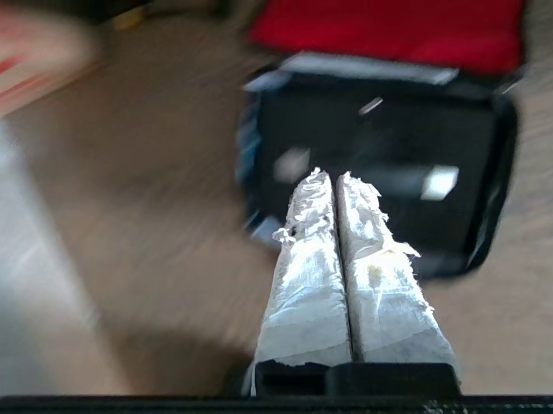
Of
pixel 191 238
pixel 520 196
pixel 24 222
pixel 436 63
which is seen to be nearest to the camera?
pixel 436 63

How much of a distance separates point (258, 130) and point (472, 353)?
0.507 meters

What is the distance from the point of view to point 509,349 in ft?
1.874

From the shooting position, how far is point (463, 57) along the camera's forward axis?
362mm

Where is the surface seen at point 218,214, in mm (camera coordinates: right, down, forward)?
(-103, 13, 670)

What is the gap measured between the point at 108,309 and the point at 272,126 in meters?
0.624

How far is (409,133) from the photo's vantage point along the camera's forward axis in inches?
15.44

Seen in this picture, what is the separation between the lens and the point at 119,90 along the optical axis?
660 millimetres

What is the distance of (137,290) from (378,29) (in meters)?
0.667

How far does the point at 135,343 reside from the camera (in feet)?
2.746

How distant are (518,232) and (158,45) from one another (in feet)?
2.065

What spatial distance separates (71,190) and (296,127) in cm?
54.8

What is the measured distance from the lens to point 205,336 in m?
0.768

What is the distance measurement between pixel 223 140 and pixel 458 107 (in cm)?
37.4

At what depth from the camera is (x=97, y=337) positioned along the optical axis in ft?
2.848

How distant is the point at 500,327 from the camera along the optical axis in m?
0.565

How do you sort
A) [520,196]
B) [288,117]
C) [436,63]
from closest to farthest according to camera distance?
[436,63] → [288,117] → [520,196]

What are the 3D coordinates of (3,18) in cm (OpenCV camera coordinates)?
(-35.1, -24.3, 49.7)

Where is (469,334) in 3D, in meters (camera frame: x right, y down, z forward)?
(0.316, 0.211, 0.585)

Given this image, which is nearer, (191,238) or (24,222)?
(191,238)

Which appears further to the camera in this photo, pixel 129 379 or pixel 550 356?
pixel 129 379

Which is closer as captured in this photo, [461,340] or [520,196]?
[520,196]

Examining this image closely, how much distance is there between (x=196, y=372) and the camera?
808 mm
